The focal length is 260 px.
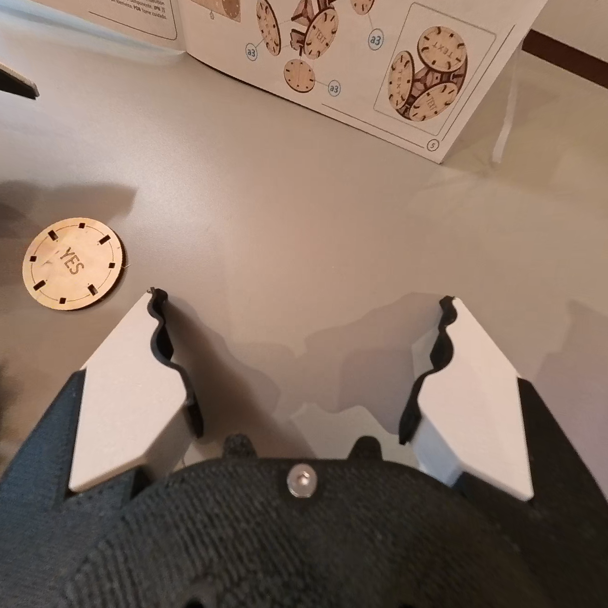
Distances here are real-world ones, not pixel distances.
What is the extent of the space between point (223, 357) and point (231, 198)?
9.2cm

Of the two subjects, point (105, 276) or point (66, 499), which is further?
point (105, 276)

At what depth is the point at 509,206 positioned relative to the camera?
15.2cm

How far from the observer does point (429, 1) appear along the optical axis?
11.1 centimetres

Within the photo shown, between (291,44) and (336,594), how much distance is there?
212 mm

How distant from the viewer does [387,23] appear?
0.397 ft

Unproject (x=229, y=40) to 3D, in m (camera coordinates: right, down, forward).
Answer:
(-0.044, -0.155, 0.149)

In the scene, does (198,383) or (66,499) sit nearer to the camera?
(66,499)

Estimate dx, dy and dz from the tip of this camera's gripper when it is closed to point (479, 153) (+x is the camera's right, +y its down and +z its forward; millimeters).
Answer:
(108, -79, 5)

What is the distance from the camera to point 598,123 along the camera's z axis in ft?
0.532

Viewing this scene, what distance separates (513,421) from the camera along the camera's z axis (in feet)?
0.212

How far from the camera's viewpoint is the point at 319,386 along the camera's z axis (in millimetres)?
133

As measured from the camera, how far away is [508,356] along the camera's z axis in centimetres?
13.6

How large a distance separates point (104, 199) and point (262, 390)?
0.472 ft

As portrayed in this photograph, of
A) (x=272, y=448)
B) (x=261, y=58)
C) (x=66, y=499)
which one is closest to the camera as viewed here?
(x=66, y=499)

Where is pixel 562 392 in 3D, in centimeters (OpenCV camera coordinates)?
(13.5, 4.6, 13.3)

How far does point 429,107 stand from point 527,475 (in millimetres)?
167

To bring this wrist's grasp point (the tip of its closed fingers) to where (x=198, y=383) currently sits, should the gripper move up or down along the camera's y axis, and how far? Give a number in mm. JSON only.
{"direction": "down", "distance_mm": 55}

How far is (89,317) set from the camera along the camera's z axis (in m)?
0.138

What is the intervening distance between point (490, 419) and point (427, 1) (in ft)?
0.551

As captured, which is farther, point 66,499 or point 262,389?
point 262,389

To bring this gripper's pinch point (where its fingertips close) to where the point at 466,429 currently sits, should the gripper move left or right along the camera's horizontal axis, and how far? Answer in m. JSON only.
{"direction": "right", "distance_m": 0.040}

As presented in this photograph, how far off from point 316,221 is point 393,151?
67mm

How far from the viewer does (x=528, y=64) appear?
0.170m

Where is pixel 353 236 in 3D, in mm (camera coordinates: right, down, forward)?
(29, -39, 148)

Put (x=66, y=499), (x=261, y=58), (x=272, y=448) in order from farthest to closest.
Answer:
(x=261, y=58), (x=272, y=448), (x=66, y=499)

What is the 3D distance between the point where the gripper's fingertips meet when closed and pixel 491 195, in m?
0.123
